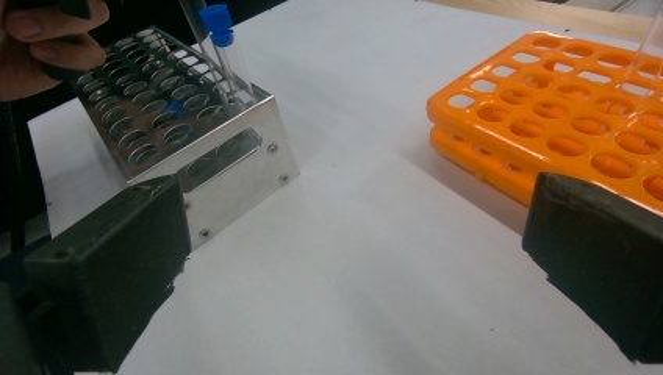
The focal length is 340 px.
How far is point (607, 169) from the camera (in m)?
0.17
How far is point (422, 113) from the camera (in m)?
0.30
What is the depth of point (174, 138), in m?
0.21
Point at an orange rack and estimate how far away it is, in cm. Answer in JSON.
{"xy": [554, 110], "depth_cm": 20.1}
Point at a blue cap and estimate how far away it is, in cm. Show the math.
Pixel: (218, 27)
Opposite edges: (207, 29), (232, 21)
Span in pixels = sqrt((232 - 207)^2 + (29 - 21)^2) = 26 px
Real span ≈ 1.5 cm
Distance from the camera = focal length * real span / span in pixels = 340 * 1.5 / 26 = 19.6 cm
